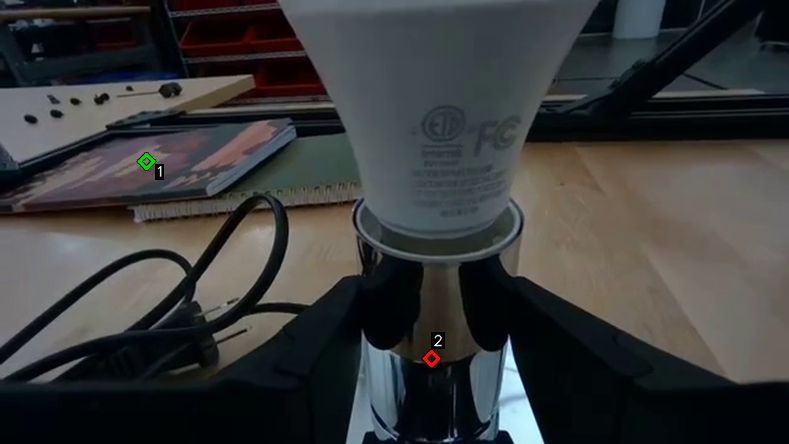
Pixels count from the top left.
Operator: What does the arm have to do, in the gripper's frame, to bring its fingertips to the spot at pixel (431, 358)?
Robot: Left 2 millimeters, then down 6 millimeters, then back 20 millimeters
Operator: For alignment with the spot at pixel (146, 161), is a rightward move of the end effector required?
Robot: No
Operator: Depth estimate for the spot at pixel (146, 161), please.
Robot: 331 millimeters
